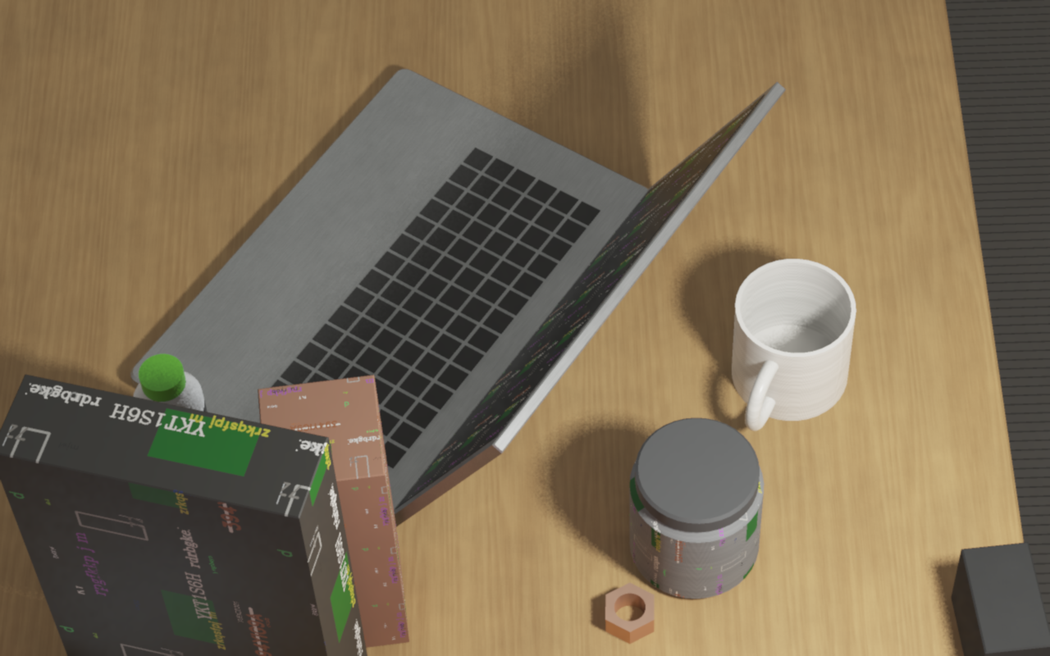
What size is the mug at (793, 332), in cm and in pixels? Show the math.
Real span ≈ 11.2 cm
Endpoints: (788, 419), (798, 259)
Span in pixels = √((798 − 788)² + (419 − 259)²) = 160 px
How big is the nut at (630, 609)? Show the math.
Real span ≈ 4.0 cm
Endpoints: (630, 583), (630, 643)
Span in pixels = 643 − 583 = 60 px
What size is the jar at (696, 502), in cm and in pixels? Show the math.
Real span ≈ 12.3 cm
Endpoints: (696, 417), (696, 598)
Span in pixels = 598 − 417 = 181 px
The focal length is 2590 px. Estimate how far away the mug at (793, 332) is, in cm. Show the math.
Depth = focal length × real span ÷ span in pixels = 2590 × 11.2 ÷ 160 = 181.3 cm
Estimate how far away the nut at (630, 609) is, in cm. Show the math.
Depth = focal length × real span ÷ span in pixels = 2590 × 4.0 ÷ 60 = 172.7 cm
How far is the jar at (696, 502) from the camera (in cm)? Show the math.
Depth = focal length × real span ÷ span in pixels = 2590 × 12.3 ÷ 181 = 176.0 cm
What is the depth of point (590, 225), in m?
1.894
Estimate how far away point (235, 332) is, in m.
1.850
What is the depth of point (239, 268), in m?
1.882
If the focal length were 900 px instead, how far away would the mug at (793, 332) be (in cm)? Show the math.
Depth = focal length × real span ÷ span in pixels = 900 × 11.2 ÷ 160 = 63.0 cm
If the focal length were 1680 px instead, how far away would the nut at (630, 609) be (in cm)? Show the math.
Depth = focal length × real span ÷ span in pixels = 1680 × 4.0 ÷ 60 = 112.0 cm
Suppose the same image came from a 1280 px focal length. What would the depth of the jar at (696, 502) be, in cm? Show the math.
Depth = focal length × real span ÷ span in pixels = 1280 × 12.3 ÷ 181 = 87.0 cm
